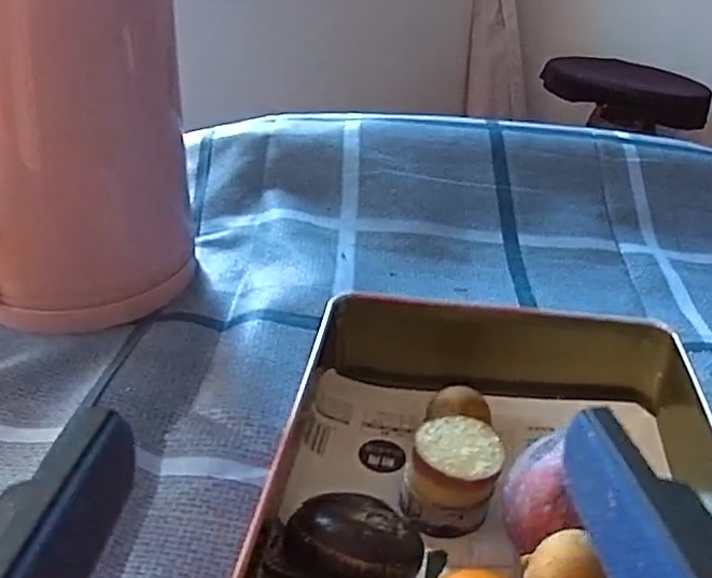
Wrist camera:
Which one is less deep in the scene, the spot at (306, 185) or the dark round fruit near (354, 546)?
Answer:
dark round fruit near (354, 546)
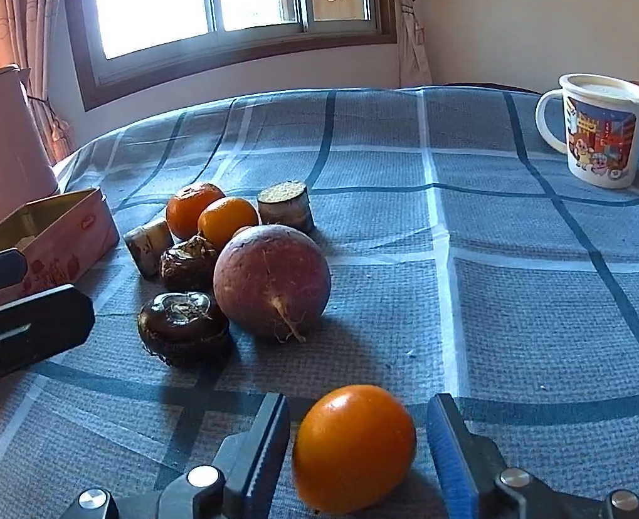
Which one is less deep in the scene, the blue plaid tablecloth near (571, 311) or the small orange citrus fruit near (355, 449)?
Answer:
small orange citrus fruit
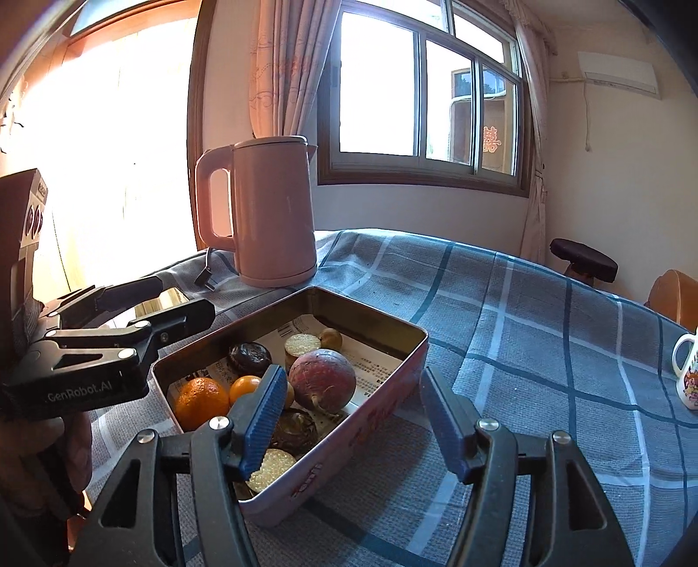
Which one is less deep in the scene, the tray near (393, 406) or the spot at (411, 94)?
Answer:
tray near (393, 406)
